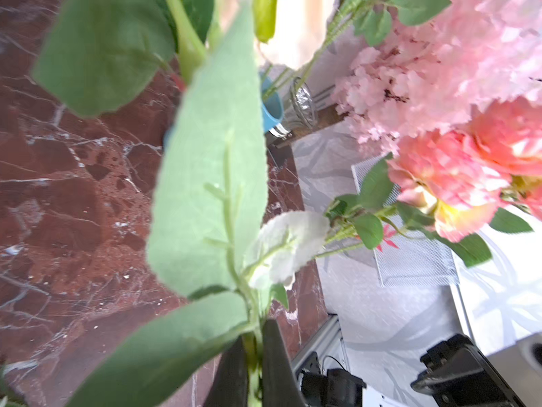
Tell me the distance from the viewpoint to point (3, 296).

22.0 cm.

Figure out whether point (426, 317) or point (82, 366) is nearer the camera.

Point (82, 366).

For this image, determine the depth of point (30, 309).

23.4 cm.

Which is at a greater distance from the camera, point (504, 243) or point (92, 311)?

Point (504, 243).

In this picture, how far from the camera is point (488, 306)?

66.4 cm.

